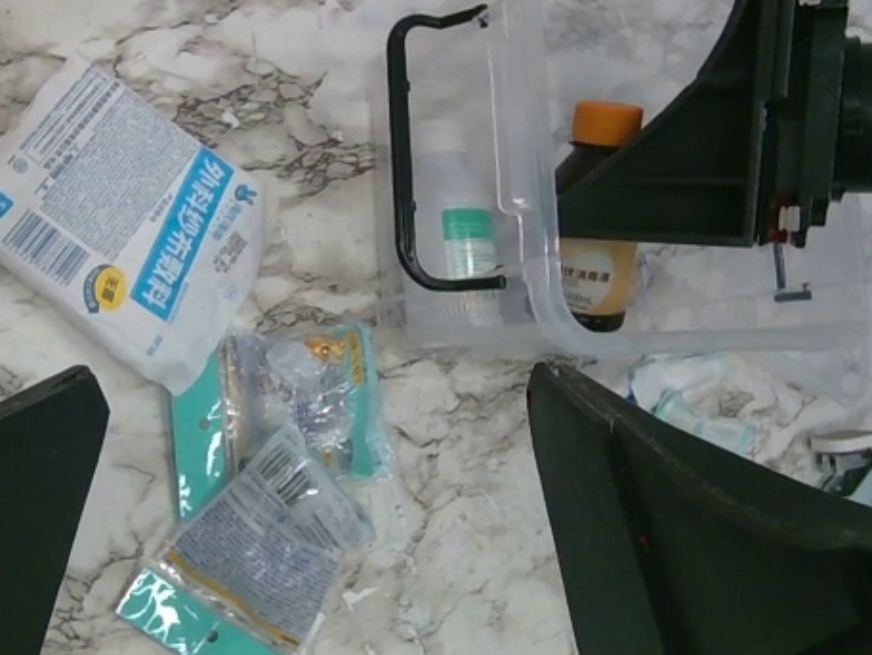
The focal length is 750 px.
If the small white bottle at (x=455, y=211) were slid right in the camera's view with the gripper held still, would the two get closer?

no

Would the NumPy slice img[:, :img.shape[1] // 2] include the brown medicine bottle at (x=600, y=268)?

no

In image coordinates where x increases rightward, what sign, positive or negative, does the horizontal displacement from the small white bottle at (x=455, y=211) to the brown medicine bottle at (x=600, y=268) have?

positive

